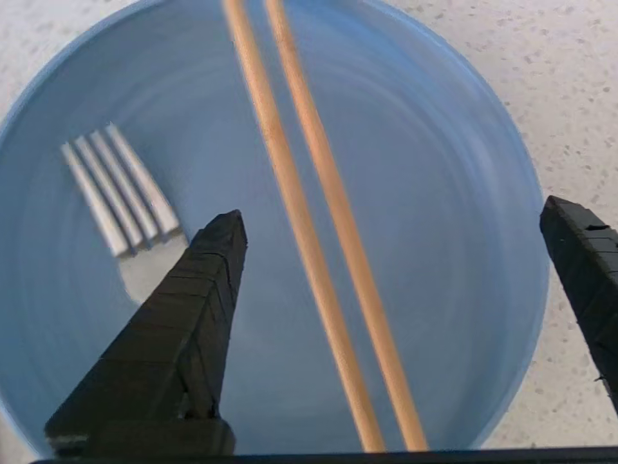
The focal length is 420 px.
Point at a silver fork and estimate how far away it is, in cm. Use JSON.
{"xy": [147, 242], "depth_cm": 16.1}
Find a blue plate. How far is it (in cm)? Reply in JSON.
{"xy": [427, 145], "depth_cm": 17.4}
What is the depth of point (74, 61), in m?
0.15
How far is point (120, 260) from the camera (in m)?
0.16
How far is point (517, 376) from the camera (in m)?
0.15
